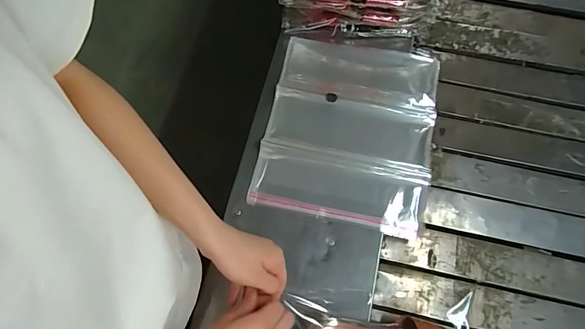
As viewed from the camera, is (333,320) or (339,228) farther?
(339,228)

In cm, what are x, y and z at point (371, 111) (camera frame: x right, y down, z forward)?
(12.8, -8.5, 60.5)

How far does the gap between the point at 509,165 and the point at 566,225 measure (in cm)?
12.0

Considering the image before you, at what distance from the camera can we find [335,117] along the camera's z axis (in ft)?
1.986

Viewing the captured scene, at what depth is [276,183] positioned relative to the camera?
58.4 centimetres

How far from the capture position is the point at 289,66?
653mm

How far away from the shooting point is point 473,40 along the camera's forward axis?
696mm

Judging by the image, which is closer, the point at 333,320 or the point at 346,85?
the point at 333,320

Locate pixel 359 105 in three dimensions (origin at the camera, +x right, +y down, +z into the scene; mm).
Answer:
(110, -96, 609)

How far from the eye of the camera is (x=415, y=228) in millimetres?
552

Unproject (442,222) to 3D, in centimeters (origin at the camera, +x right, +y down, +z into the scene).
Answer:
(23.3, 9.0, 58.4)

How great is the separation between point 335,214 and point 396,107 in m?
0.200

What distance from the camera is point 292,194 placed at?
22.92 inches

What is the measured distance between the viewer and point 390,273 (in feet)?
1.836

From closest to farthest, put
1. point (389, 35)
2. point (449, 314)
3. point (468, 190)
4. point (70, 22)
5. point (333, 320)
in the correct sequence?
point (70, 22) → point (333, 320) → point (449, 314) → point (468, 190) → point (389, 35)

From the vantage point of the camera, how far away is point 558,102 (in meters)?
0.659

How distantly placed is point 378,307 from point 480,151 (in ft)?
1.001

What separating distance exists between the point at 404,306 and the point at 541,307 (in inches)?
7.84

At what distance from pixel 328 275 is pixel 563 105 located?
51.0 centimetres

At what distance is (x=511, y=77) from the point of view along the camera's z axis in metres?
0.673

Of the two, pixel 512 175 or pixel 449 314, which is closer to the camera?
pixel 449 314

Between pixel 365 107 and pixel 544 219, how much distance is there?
32.8 centimetres

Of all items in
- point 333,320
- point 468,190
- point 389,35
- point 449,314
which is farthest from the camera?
point 389,35
